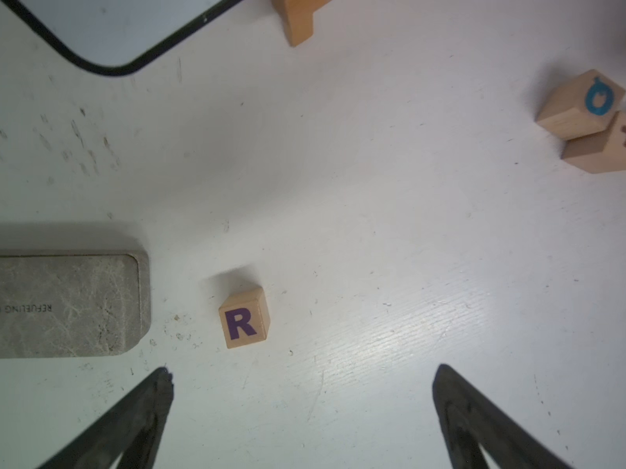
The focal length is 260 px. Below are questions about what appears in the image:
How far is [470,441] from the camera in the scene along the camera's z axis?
8.3 centimetres

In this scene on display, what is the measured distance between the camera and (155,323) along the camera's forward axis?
0.213 meters

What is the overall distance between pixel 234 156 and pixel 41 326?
0.174m

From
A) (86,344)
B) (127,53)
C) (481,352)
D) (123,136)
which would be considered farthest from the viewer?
(481,352)

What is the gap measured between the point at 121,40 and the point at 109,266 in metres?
0.131

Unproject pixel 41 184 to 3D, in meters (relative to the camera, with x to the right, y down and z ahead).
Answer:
(-0.215, -0.037, 0.200)

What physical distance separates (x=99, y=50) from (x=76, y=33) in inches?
0.41

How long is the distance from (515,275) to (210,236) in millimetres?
255

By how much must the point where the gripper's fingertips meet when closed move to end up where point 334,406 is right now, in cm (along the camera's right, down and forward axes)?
(2.1, 8.7, 13.0)

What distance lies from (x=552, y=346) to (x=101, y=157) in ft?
1.315

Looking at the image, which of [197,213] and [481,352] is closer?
[197,213]

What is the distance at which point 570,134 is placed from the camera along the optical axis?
21.1cm

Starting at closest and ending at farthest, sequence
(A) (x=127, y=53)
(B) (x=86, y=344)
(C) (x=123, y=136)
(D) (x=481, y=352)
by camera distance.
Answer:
(A) (x=127, y=53)
(B) (x=86, y=344)
(C) (x=123, y=136)
(D) (x=481, y=352)

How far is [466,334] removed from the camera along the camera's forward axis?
228 millimetres

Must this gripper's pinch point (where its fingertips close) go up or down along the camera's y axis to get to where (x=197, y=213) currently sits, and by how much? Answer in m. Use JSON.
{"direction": "up", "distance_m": 0.065}

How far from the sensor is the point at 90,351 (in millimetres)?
178

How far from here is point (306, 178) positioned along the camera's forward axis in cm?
21.1

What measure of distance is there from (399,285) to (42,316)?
0.262 m

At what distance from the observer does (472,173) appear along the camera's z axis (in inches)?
8.59

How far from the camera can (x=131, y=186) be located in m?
0.204

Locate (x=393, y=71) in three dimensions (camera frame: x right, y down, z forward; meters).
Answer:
(0.063, -0.121, 0.209)

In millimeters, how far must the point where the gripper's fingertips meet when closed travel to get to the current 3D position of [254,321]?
100

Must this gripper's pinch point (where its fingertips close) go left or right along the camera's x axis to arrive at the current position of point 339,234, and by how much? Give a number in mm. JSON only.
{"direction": "right", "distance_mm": 25}

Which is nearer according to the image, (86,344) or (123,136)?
(86,344)

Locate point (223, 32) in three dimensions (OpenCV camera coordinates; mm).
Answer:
(-70, -146, 199)

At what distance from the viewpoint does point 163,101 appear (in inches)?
7.90
